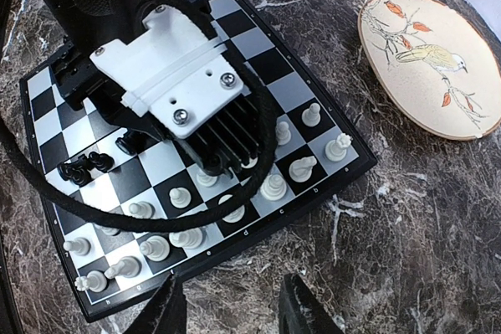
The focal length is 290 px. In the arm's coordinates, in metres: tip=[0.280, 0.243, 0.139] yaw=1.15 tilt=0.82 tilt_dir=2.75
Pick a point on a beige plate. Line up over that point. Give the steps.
Beige plate: at (421, 47)
Going straight down, the gripper lands at: (239, 266)
Gap right in the picture ≈ 0.213 m
Gap up in the picture ≈ 0.209 m
Picture right, in the arm's axes = (cos(yaw), sin(yaw)) = (cos(1.15), sin(1.15)) = (0.408, 0.913)
Picture up, in the arm's axes = (-sin(yaw), cos(yaw)) = (-0.913, 0.408)
Move = gap right × picture right + gap up × picture up = 0.213 × (0.408, 0.913) + 0.209 × (-0.913, 0.408) = (-0.104, 0.280) m
Target = tip + move = (0.280, 0.243) + (-0.104, 0.280) = (0.176, 0.523) m
Distance to move = √((-0.104)² + 0.280²) = 0.299 m
Lined up to begin with (within 0.02 m)? 0.299 ≥ 0.02, so no
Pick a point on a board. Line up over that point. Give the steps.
Board: at (63, 133)
Going straight down, the gripper lands at: (239, 266)
Gap right in the picture ≈ -0.168 m
Gap up in the picture ≈ 0.112 m
Picture right, in the arm's axes = (cos(yaw), sin(yaw)) = (cos(1.15), sin(1.15)) = (0.408, 0.913)
Picture up, in the arm's axes = (-sin(yaw), cos(yaw)) = (-0.913, 0.408)
Move = gap right × picture right + gap up × picture up = -0.168 × (0.408, 0.913) + 0.112 × (-0.913, 0.408) = (-0.171, -0.108) m
Target = tip + move = (0.280, 0.243) + (-0.171, -0.108) = (0.109, 0.135) m
Distance to move = √((-0.171)² + (-0.108)²) = 0.202 m
Lined up to begin with (within 0.02 m)? 0.202 ≥ 0.02, so no
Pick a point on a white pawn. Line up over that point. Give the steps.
White pawn: at (312, 112)
Going straight down, the gripper lands at: (239, 266)
Gap right in the picture ≈ 0.061 m
Gap up in the picture ≈ 0.117 m
Picture right, in the arm's axes = (cos(yaw), sin(yaw)) = (cos(1.15), sin(1.15)) = (0.408, 0.913)
Picture up, in the arm's axes = (-sin(yaw), cos(yaw)) = (-0.913, 0.408)
Move = gap right × picture right + gap up × picture up = 0.061 × (0.408, 0.913) + 0.117 × (-0.913, 0.408) = (-0.082, 0.103) m
Target = tip + move = (0.280, 0.243) + (-0.082, 0.103) = (0.198, 0.346) m
Distance to move = √((-0.082)² + 0.103²) = 0.132 m
Lined up to begin with (within 0.02 m)? 0.132 ≥ 0.02, so no
